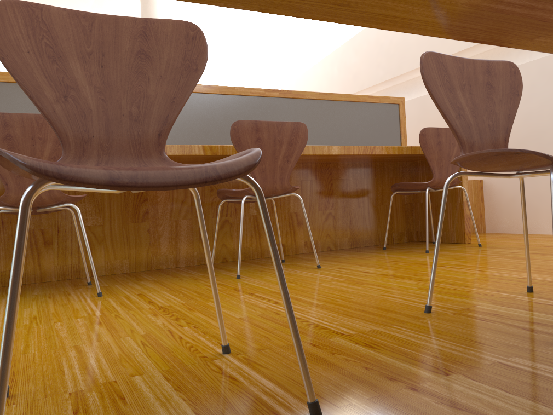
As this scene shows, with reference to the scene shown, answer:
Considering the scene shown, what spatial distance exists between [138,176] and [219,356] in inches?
20.7

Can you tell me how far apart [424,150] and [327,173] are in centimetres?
66

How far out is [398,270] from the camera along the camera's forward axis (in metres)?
2.05

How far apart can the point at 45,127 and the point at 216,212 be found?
3.79ft

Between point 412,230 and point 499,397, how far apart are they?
276cm

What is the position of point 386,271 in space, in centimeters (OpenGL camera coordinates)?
(46, -27, -204)

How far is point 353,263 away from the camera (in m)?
2.37

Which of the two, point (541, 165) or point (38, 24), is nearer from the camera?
point (38, 24)

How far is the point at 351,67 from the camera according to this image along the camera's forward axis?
17.2 feet

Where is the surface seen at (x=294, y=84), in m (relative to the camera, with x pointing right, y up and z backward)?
(0.24, 1.61, -6.34)

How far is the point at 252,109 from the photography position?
2.92m

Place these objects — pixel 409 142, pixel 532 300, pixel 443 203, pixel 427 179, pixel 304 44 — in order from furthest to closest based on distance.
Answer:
pixel 304 44 > pixel 409 142 > pixel 427 179 > pixel 532 300 > pixel 443 203

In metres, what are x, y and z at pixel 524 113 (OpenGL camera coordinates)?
(1.76, 0.67, -3.44)

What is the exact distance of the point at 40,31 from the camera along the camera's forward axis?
0.86 m

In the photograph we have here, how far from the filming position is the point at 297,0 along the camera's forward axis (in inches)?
24.1

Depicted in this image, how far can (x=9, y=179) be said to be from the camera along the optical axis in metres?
1.74

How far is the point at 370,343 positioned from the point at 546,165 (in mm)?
574

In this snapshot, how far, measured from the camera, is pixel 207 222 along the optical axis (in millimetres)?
2727

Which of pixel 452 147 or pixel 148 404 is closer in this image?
pixel 148 404

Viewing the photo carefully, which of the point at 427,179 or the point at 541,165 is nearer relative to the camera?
the point at 541,165

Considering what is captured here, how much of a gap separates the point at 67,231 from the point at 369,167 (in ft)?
6.24

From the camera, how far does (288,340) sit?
1.08m

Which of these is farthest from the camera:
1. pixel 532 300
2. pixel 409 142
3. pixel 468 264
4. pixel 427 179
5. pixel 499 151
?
pixel 409 142
